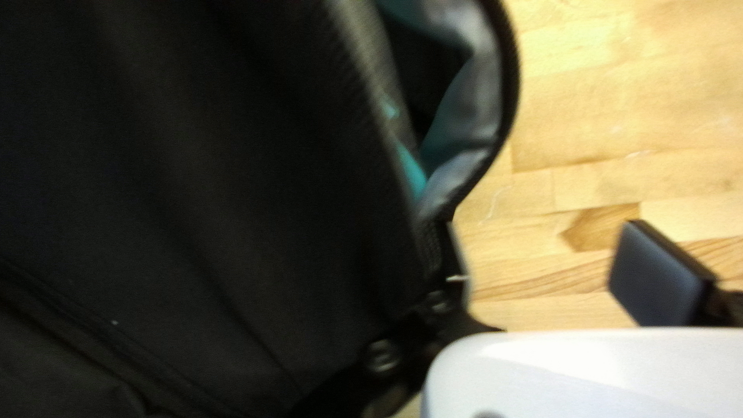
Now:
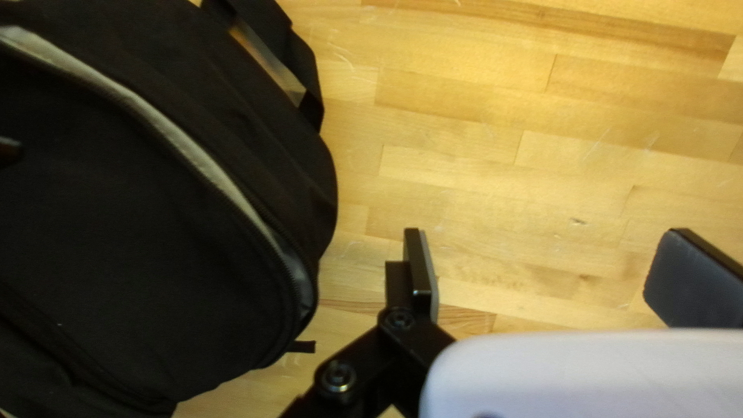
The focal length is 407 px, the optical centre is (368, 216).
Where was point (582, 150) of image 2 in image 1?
out of view
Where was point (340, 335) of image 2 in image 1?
hidden
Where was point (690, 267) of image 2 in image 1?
on the gripper
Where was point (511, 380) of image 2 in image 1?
on the gripper
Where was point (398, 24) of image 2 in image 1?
out of view
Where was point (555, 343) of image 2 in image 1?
on the gripper
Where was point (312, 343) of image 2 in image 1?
hidden
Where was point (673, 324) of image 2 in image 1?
on the gripper
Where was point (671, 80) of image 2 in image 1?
out of view
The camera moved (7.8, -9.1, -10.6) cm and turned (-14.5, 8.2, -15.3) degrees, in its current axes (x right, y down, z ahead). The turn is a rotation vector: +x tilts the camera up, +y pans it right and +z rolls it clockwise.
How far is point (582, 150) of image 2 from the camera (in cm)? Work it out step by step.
Match in image 1: out of view, so can't triangulate
Depth by eye ≈ 31.9 cm
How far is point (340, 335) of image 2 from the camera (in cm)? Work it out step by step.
Match in image 1: hidden, so can't triangulate
Depth by eye ≈ 41.0 cm
